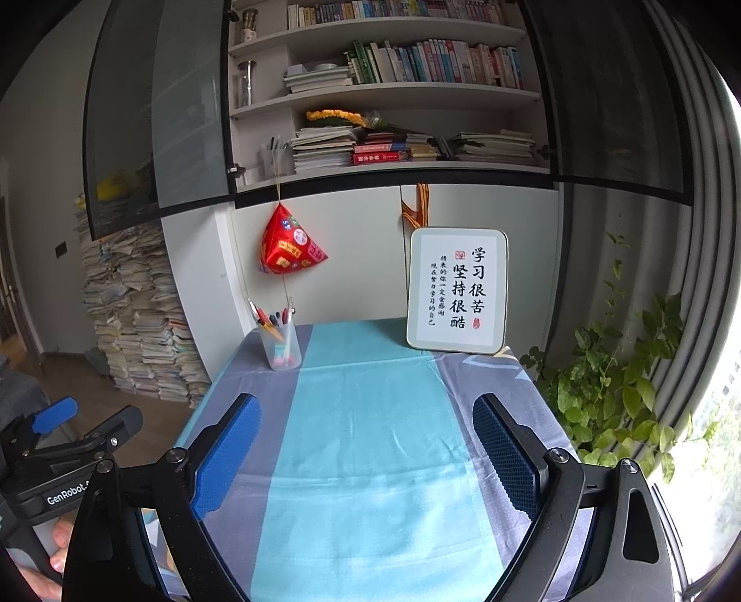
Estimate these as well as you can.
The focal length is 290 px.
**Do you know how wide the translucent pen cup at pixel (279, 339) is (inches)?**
Around 2.6 inches, I'd say.

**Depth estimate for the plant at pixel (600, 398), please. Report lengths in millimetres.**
The camera is 463 millimetres from the plant at pixel (600, 398).

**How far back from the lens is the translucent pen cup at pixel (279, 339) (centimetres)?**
Looks like 50.3 centimetres.

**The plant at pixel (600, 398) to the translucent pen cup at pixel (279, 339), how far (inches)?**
Just about 27.5 inches.

